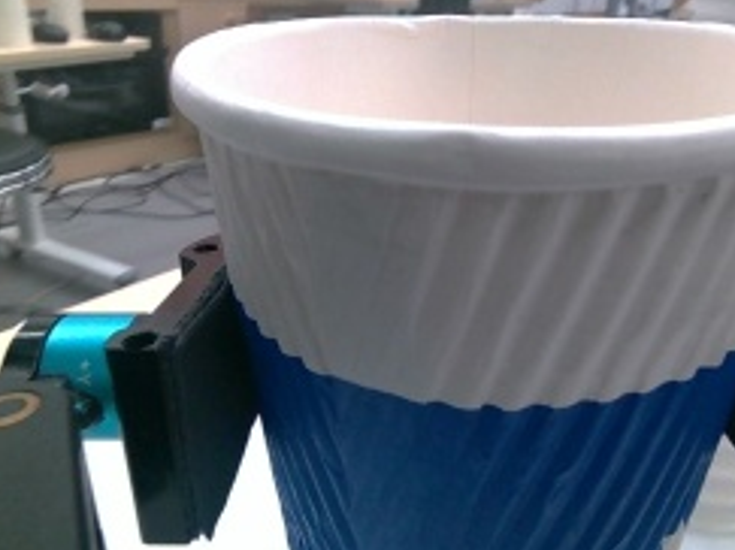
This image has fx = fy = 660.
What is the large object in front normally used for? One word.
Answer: Drinking
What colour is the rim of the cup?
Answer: The rim of the cup is white.
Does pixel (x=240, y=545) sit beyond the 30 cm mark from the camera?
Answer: no
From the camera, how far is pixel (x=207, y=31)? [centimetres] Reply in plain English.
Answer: Estimated at 270.8 cm.
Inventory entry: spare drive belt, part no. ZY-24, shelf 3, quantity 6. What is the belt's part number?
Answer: ZY-24
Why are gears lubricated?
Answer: Gears are lubricated to reduce friction and wear between their teeth.
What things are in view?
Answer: Paper cup, black gripper jaw, cables, table, stool
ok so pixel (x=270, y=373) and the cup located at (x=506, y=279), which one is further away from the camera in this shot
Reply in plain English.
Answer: pixel (x=270, y=373)
